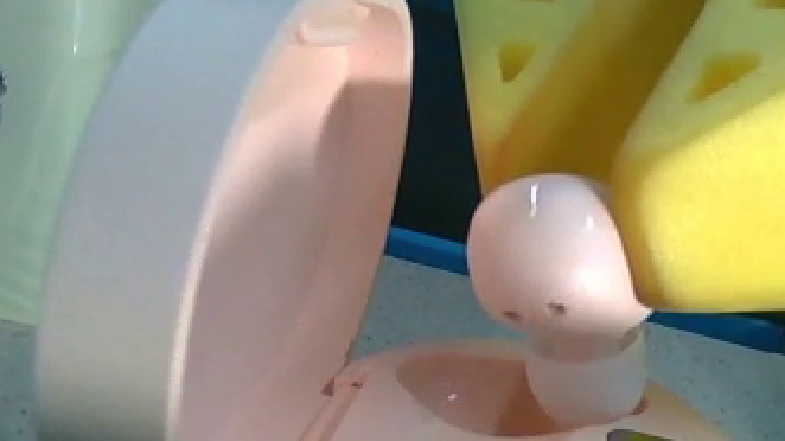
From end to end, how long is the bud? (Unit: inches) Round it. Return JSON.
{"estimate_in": 1}

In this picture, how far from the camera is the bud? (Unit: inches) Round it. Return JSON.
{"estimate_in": 3}

